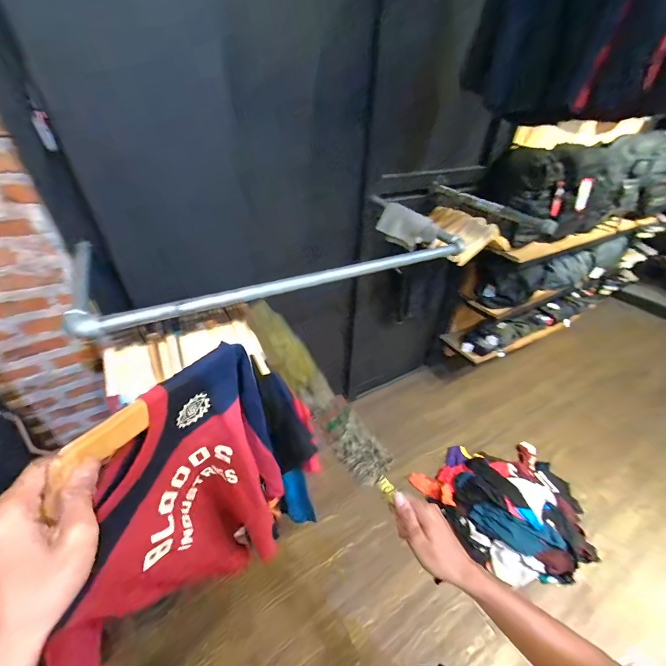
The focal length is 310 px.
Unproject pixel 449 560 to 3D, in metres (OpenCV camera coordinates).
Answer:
(0.146, 0.284, 0.391)

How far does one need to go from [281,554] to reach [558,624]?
1.21m

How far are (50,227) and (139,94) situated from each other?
1.280 ft

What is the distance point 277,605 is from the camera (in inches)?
47.77

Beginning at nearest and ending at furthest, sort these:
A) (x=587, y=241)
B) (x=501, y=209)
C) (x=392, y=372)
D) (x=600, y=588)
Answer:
(x=501, y=209) → (x=600, y=588) → (x=587, y=241) → (x=392, y=372)

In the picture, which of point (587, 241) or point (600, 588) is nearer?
point (600, 588)

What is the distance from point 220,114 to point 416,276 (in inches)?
48.85

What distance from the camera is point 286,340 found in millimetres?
440

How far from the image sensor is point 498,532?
129.3 cm

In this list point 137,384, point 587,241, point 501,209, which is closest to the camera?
point 137,384

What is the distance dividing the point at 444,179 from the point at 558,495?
1515 mm

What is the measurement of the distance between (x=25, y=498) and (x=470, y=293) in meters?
1.77

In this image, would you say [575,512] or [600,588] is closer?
[600,588]

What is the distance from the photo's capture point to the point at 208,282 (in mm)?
1010

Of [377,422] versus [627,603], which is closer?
[627,603]

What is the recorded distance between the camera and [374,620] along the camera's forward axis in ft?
3.91

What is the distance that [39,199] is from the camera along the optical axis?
70.7cm

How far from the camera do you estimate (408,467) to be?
2.33 meters

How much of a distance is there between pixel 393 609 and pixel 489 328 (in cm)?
140.1

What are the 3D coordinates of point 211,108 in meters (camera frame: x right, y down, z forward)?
(-0.319, -0.590, 0.825)

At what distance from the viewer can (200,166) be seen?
0.89 meters

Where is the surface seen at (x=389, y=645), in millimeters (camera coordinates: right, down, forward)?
(209, 1156, 1157)

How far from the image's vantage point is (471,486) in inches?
54.42
